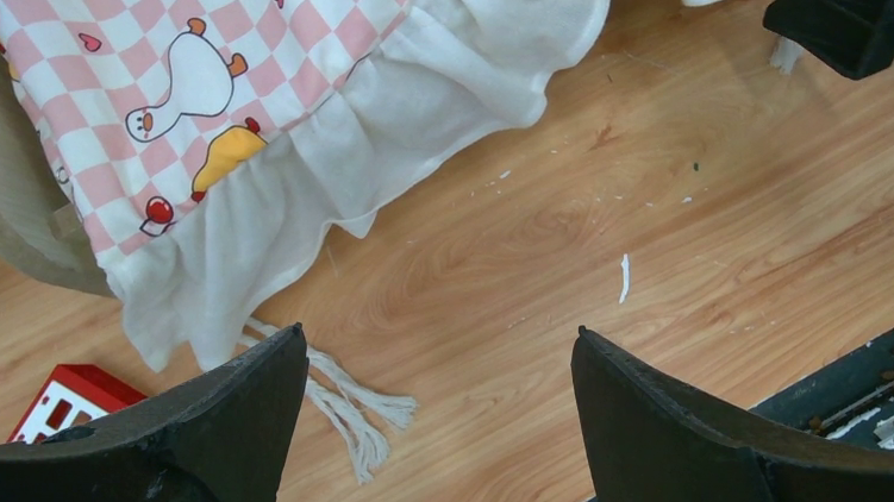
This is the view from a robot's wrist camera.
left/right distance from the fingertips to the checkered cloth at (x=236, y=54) The horizontal offset in the image from the tool tip to the checkered cloth at (x=236, y=54) is 9.5 cm to the left.
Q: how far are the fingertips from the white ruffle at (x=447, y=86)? Straight-line range from the fingertips to the white ruffle at (x=447, y=86): 15.2 cm.
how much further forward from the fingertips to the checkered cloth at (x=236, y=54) In the gripper's forward direction, the gap from the tips to the checkered cloth at (x=236, y=54) measures 14.7 cm.
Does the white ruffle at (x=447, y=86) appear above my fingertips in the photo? Yes.
